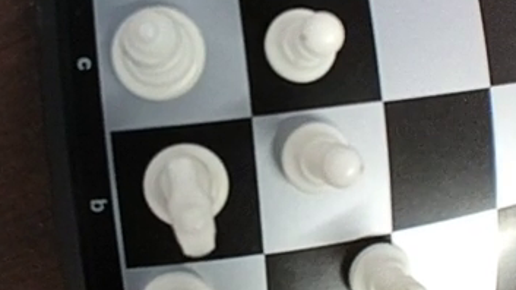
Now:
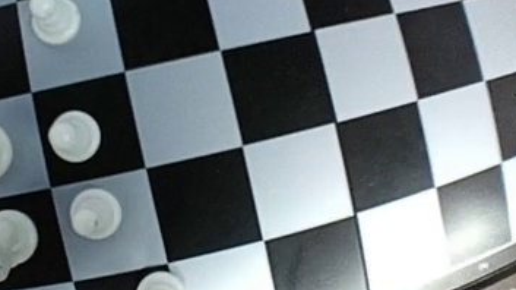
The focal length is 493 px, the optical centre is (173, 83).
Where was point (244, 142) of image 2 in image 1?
[492, 83]
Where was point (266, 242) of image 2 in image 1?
[499, 211]
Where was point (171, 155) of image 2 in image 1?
[414, 88]
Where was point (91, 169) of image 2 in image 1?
[311, 95]
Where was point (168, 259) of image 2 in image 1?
[393, 228]
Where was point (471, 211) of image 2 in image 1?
out of view
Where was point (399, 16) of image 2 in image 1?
out of view
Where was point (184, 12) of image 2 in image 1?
out of view
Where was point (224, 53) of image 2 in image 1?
out of view
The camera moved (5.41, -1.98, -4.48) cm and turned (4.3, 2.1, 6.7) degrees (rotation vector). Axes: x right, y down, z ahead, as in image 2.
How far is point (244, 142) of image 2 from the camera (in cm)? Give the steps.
In image 1: (492, 83)
Lens distortion: too large to triangulate
Estimated depth ~ 15.5 cm
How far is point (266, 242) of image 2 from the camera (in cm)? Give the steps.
In image 1: (499, 211)
Lens distortion: too large to triangulate
Estimated depth ~ 15.1 cm
